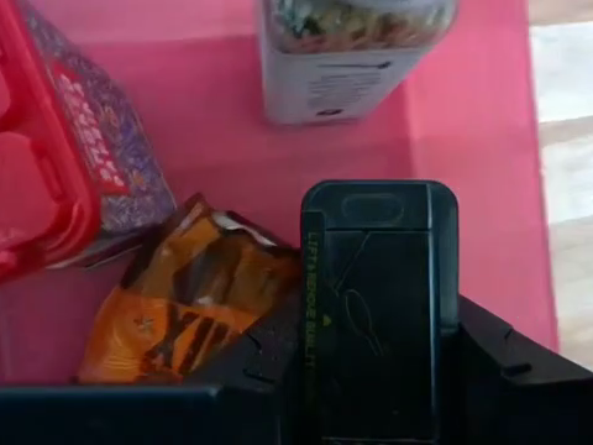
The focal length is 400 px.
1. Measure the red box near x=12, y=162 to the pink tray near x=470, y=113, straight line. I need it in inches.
They're about 6.3 in apart.
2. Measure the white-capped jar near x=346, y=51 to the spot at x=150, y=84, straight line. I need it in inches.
They're about 3.9 in apart.
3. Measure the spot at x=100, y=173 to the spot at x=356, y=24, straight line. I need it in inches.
They're about 2.6 in apart.
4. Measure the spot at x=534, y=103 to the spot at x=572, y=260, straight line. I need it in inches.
They're about 2.9 in apart.
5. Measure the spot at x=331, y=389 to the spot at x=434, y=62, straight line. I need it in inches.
They're about 5.7 in apart.
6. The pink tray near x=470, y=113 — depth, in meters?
It's roughly 0.168 m from the lens.
